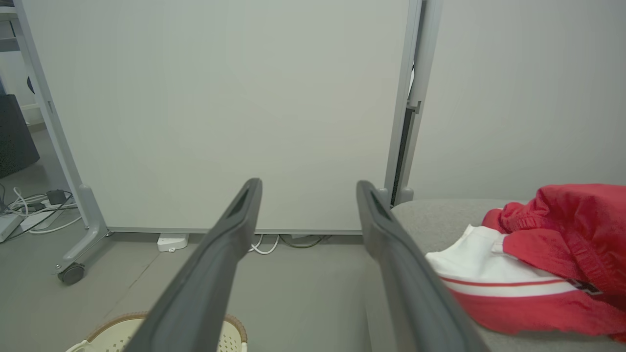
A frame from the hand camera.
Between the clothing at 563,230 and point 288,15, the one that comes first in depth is the clothing at 563,230.
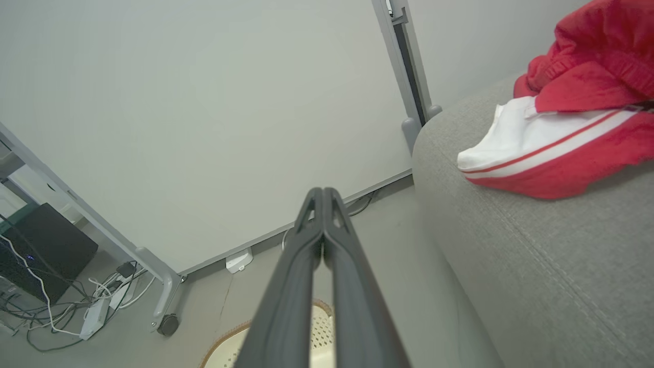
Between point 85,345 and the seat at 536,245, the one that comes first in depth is the seat at 536,245.
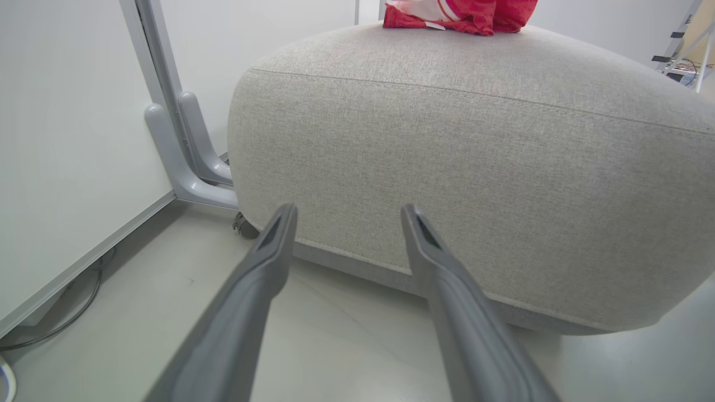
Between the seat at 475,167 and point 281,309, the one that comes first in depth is the seat at 475,167.
